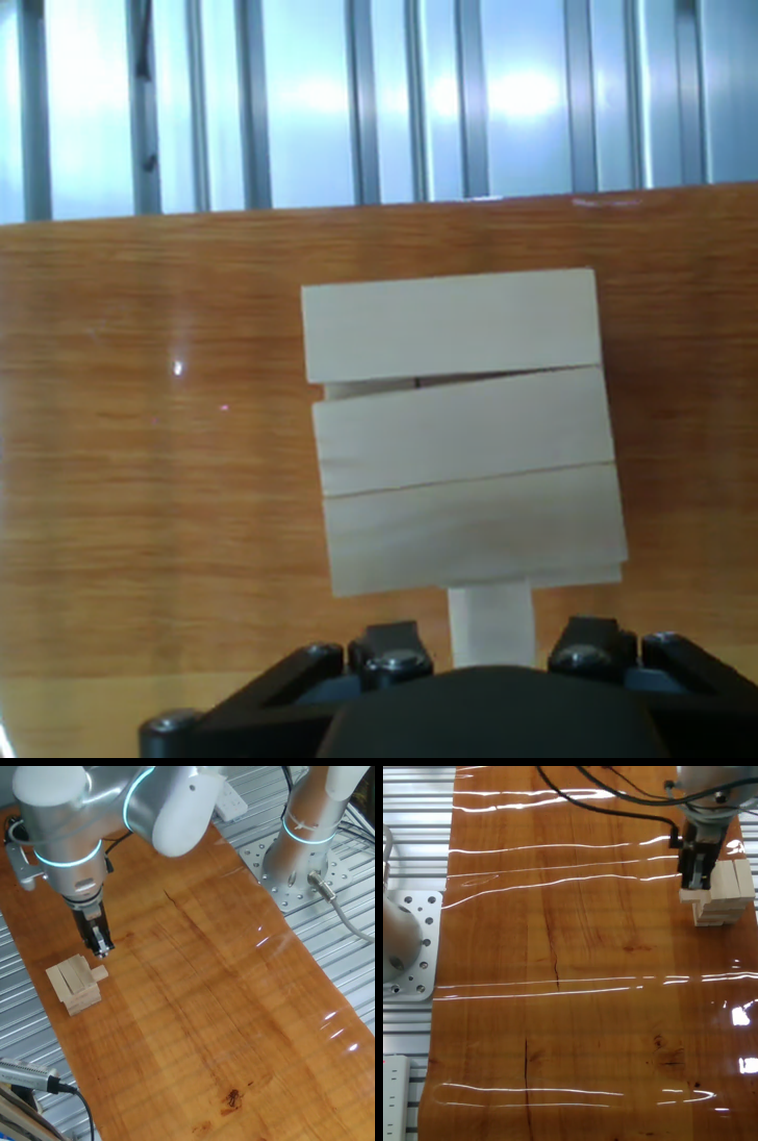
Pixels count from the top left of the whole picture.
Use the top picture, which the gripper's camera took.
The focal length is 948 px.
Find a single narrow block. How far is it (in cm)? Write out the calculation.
Position in the image: (491, 628)
Edge pixels: (452, 629), (534, 621)
Size in the image = sqrt((534 - 452)**2 + (629 - 621)**2) = 82 px
True size ~ 2.4 cm
Distance from the camera = focal length * true size / size in the image = 948 * 2.4 / 82 = 27.7 cm
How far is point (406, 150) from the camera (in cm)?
34.6
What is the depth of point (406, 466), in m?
0.24
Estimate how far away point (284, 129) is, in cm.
34.7
